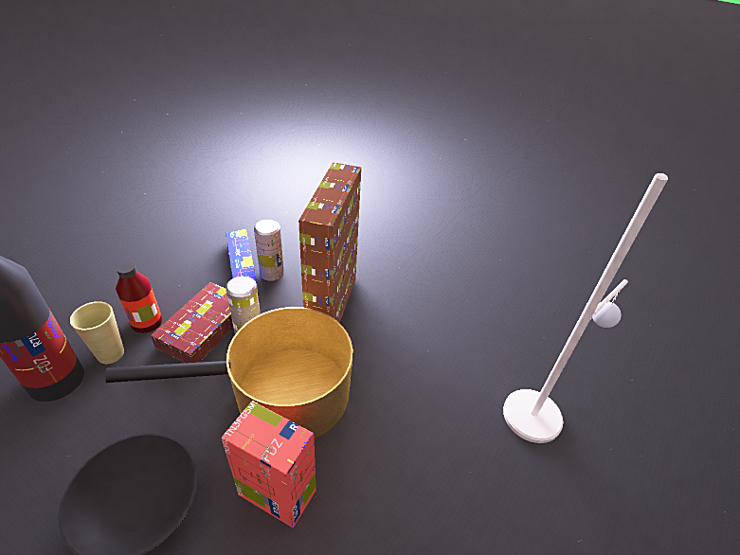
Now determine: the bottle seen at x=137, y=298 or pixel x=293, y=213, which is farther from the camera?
pixel x=293, y=213
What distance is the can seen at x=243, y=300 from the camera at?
83.5 cm
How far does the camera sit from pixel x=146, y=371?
69.9 cm
